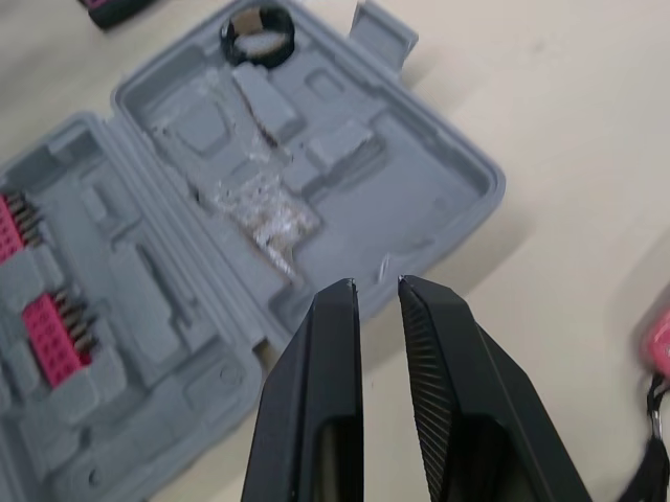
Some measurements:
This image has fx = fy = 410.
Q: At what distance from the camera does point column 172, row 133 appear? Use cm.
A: 23.9 cm
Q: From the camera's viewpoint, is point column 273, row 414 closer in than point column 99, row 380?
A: Yes
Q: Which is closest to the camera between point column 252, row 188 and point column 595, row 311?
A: Point column 595, row 311
